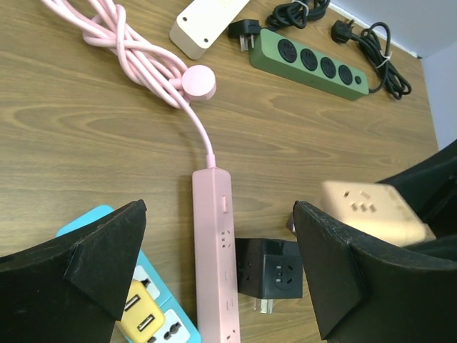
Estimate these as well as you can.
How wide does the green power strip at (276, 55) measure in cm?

5.4 centimetres.

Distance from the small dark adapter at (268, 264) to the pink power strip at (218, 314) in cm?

6.7 centimetres.

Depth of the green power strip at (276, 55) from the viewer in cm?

38.9 centimetres.

